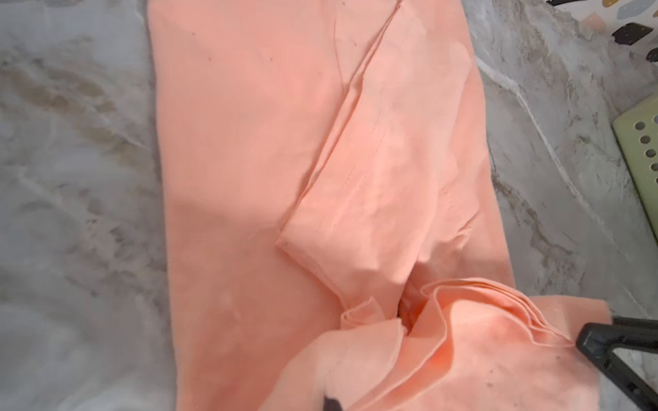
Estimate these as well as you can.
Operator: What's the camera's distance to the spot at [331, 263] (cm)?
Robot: The camera is 17.0 cm from the spot at [331, 263].
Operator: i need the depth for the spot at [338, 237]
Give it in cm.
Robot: About 17.6 cm from the camera.
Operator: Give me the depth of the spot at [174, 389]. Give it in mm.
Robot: Roughly 134 mm.
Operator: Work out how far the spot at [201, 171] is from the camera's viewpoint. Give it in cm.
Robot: Estimated at 15.6 cm.
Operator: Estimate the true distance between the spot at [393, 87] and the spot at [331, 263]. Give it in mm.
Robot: Close to 115 mm.
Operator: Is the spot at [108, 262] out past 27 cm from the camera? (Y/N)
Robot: N
